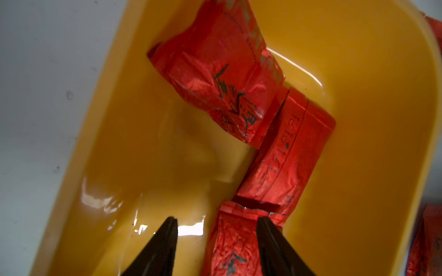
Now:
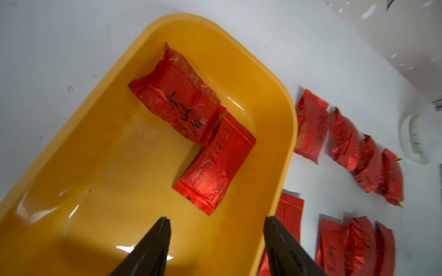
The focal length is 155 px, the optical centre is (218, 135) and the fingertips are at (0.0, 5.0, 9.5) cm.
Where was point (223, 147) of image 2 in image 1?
[291, 143]
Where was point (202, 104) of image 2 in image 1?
[259, 86]
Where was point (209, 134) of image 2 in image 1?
[264, 130]
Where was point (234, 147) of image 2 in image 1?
[307, 139]
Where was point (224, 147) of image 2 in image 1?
[292, 143]
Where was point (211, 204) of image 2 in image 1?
[280, 220]
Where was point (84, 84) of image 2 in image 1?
[85, 83]
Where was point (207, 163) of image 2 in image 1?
[272, 171]
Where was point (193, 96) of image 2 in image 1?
[249, 72]
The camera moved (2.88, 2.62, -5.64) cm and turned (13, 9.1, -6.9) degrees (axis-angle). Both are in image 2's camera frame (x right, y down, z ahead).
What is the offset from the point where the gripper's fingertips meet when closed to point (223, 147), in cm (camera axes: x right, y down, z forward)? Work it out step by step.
Same point in image 1: (291, 143)
Lens distortion: small
Without the rotation = (291, 143) rotated by (-13, -9.1, 6.9) degrees = (262, 185)
Shift in x = 262 - 223 = 39 px
Pixels from centre = 262 - 218 = 44 px
Depth = (focal length * move right - pixels from centre * move ahead) / shift = (155 * 2.88 - 44 * (-5.64)) / 39 = (446.4 - (-248.16)) / 39 = 694.56 / 39 = 17.8 cm
Right of the camera = (x - centre x) * depth / focal length = (223 - 218) * 17.8 / 155 = 0.6 cm
Down from the camera = (y - centre y) * depth / focal length = (147 - 135) * 17.8 / 155 = 1.4 cm
From the fingertips = (right, down, depth) - fingertips = (0.6, 1.4, 17.8) - (0.0, 5.0, 9.5) = (0.6, -3.6, 8.3) cm
If I closed now, would that point be between the fingertips? no
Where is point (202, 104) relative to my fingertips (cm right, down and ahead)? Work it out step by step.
Same point in image 1: (259, 86)
Lens distortion: small
Without the rotation = (259, 86) rotated by (-13, -9.1, 6.9) degrees = (235, 127)
Shift in x = 235 - 202 = 33 px
Pixels from centre = 235 - 218 = 17 px
Depth = (focal length * move right - pixels from centre * move ahead) / shift = (155 * 2.88 - 17 * (-5.64)) / 33 = (446.4 - (-95.88)) / 33 = 542.28 / 33 = 16.4 cm
Right of the camera ≈ -1.7 cm
Down from the camera ≈ -3.0 cm
From the fingertips = (right, down, depth) - fingertips = (-1.7, -3.0, 16.4) - (0.0, 5.0, 9.5) = (-1.7, -8.0, 6.9) cm
If I closed now, would that point be between the fingertips? no
